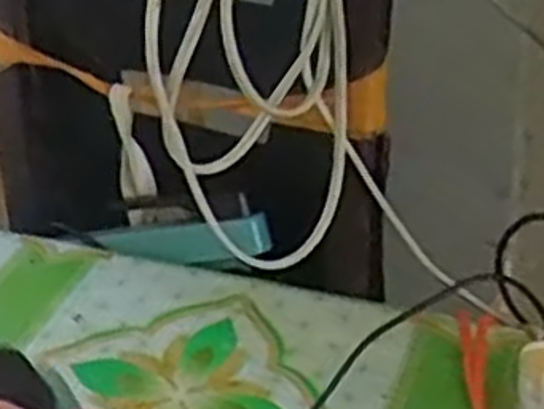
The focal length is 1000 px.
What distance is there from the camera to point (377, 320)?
2.148ft

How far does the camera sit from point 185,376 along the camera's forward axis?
0.62 m

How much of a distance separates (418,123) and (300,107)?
0.940 feet

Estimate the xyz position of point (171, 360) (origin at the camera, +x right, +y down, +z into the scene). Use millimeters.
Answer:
(-63, 97, 631)

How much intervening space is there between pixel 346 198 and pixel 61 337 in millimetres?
205

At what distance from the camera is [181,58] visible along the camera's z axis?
0.56 meters

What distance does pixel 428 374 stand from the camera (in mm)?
610

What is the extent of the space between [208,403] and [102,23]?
0.988 feet

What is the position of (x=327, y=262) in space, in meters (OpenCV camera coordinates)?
(0.036, 0.038, 0.671)

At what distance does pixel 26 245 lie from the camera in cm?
73.3

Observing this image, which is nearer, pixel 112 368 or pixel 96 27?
pixel 112 368

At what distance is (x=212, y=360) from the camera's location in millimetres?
631

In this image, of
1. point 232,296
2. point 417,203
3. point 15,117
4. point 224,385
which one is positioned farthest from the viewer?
point 417,203

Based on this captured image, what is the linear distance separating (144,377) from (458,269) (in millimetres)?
516

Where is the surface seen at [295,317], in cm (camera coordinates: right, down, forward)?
(1.5, 7.2, 66.1)

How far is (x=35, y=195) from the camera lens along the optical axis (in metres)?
0.81

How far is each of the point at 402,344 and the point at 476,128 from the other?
29.4 centimetres

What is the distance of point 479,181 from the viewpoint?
929 millimetres

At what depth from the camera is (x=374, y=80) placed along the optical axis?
1.976ft

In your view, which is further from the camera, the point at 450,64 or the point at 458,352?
the point at 450,64

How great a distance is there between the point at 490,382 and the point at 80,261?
292 millimetres

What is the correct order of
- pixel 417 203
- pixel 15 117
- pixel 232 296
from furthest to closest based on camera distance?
pixel 417 203
pixel 15 117
pixel 232 296
